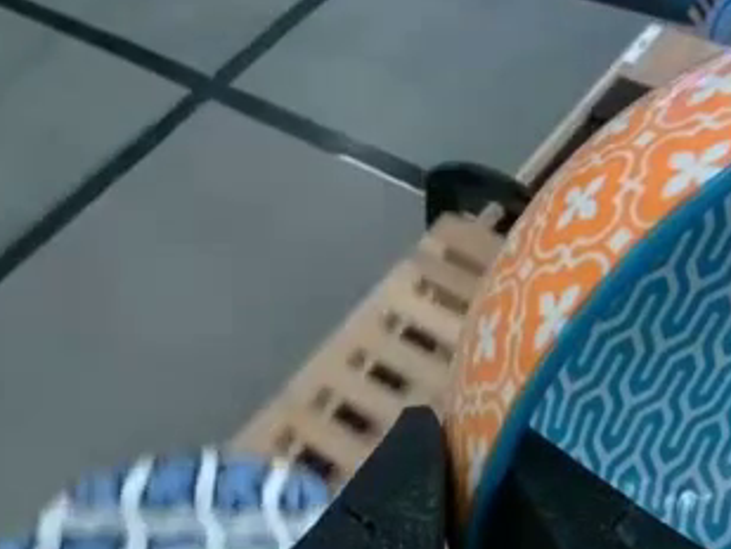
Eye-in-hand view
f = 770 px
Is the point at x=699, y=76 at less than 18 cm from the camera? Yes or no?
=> yes
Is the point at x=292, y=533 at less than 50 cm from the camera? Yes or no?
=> yes
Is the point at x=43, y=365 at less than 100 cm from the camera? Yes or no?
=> no
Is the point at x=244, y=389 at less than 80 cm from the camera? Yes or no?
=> no
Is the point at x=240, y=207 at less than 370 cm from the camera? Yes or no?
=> yes
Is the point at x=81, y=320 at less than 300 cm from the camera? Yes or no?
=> yes
